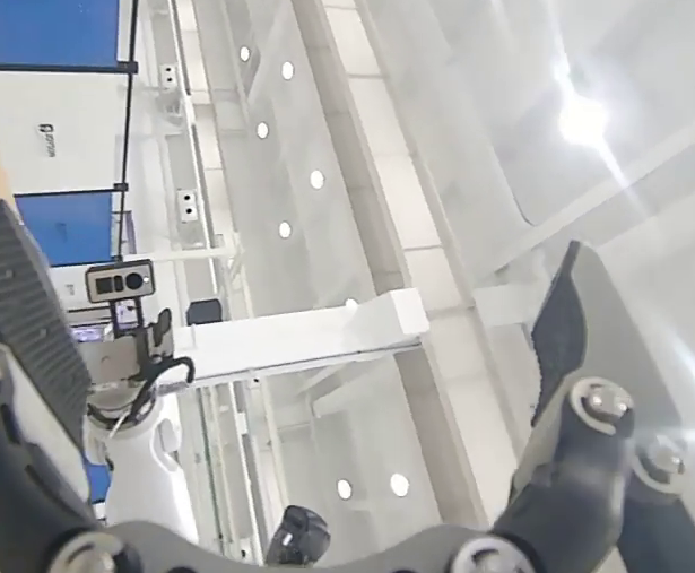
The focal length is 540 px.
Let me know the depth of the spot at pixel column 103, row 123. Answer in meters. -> 3.18 m
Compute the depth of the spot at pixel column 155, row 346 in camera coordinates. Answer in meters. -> 0.47 m
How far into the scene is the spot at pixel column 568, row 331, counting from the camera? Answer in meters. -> 0.11 m
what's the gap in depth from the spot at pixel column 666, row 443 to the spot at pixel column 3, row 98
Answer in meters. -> 2.68 m
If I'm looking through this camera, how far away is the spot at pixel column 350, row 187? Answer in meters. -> 5.60 m
